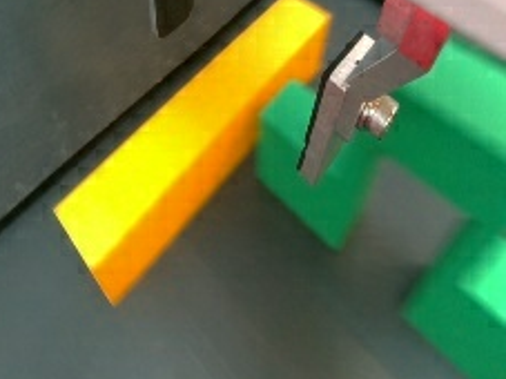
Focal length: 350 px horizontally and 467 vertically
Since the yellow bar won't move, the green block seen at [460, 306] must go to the left in the image to meet it.
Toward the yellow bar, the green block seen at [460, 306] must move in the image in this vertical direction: up.
